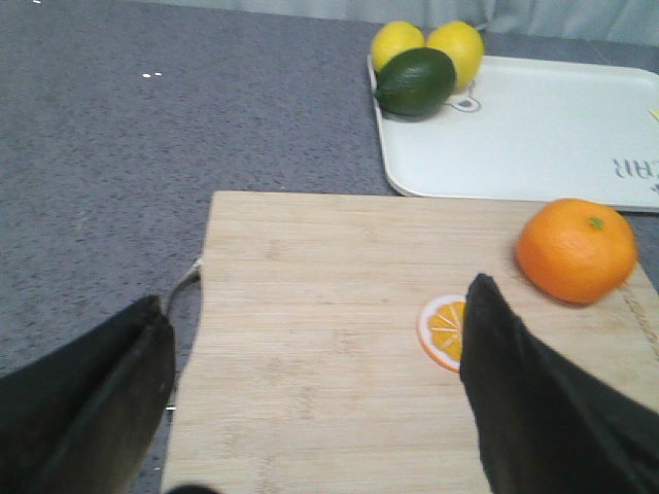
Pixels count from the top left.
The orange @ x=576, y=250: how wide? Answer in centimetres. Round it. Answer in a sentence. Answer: The width of the orange @ x=576, y=250 is 7 cm.
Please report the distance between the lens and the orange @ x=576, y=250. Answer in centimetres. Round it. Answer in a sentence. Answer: In this image, the depth of the orange @ x=576, y=250 is roughly 33 cm.
